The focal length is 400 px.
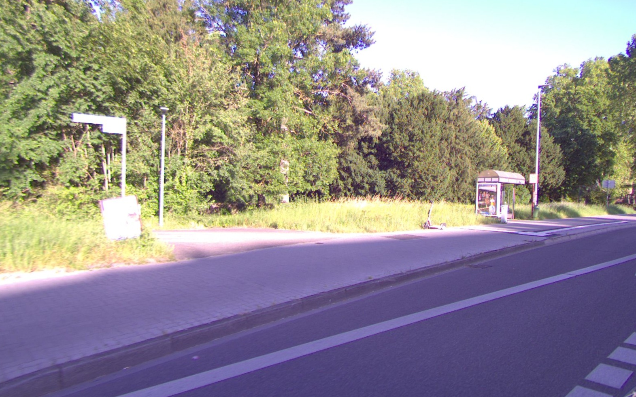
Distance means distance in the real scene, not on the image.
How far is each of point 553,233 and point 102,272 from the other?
50.7 ft

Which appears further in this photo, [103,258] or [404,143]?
[404,143]

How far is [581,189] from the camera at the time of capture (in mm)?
72742

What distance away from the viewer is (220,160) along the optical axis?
18.5 m

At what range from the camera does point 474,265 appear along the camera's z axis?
9558 mm

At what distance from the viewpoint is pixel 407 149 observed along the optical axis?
51.7 m

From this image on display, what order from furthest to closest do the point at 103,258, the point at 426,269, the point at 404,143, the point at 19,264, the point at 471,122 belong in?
the point at 471,122 → the point at 404,143 → the point at 426,269 → the point at 103,258 → the point at 19,264

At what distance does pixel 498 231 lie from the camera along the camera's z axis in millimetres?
16010

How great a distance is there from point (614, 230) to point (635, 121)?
55.6 meters

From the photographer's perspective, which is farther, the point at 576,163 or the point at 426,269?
the point at 576,163

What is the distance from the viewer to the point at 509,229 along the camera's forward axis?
55.1ft

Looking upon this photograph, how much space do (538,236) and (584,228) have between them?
520 cm

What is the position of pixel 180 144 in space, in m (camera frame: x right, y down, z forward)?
(-7.21, -2.72, 20.98)

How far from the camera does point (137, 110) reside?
17.8 m

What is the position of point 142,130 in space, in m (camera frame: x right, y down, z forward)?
(-7.89, -2.94, 17.93)

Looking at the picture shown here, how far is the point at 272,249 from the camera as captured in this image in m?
9.71

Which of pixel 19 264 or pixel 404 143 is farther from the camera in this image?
pixel 404 143

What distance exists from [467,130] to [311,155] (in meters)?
39.8

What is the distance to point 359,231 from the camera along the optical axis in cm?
1503

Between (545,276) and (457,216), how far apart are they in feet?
38.9

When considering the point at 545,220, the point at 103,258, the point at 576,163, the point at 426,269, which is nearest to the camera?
the point at 103,258

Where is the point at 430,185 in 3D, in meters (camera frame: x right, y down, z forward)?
(13.80, -1.48, 49.80)

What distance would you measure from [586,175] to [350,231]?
76440 millimetres
